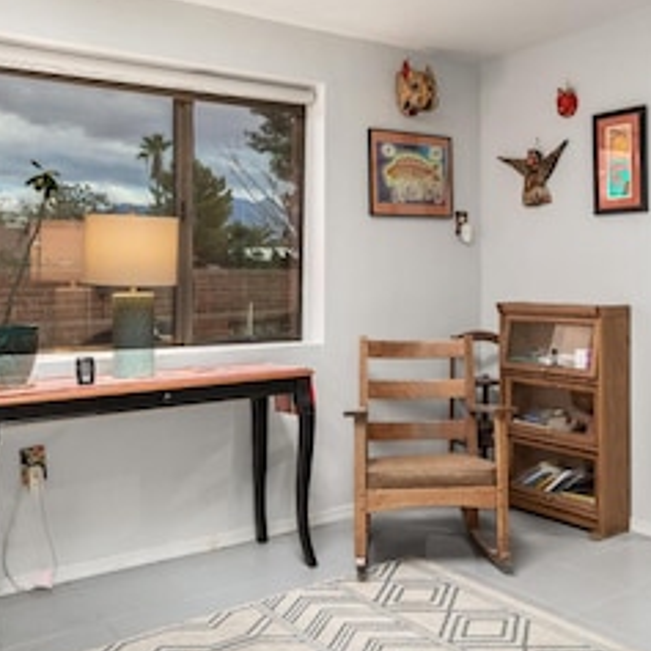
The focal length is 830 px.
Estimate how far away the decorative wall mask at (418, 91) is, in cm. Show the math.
Endpoints: (408, 59), (408, 117)
Real span: about 28.7 cm
Span in the image = 117 - 59 = 58 px
Depth = focal length * real span / span in the image = 830 * 28.7 / 58 = 410.7 cm
